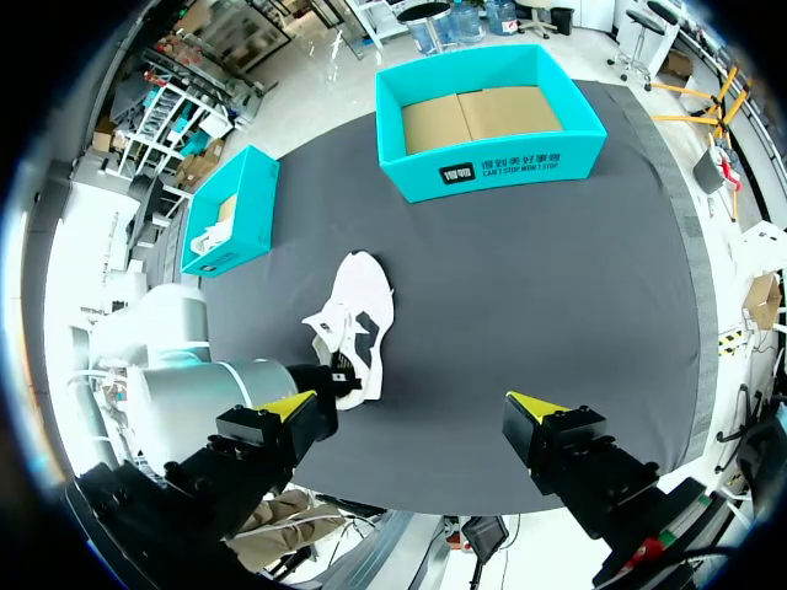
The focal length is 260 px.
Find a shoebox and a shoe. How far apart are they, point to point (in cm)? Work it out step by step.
Shoebox: pixel (480, 117), depth ≈ 45.0 cm
Shoe: pixel (351, 326), depth ≈ 43.7 cm
Gap in the image plane ≈ 51.8 cm
Depth gap = 45.0 − 43.7 = 1.3 cm
Total distance = √(gap in the image plane² + depth gap²) = √(51.8² + 1.3²) = 51.8 cm
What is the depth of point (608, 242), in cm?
36.3
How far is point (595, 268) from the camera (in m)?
0.370
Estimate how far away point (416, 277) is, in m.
0.474
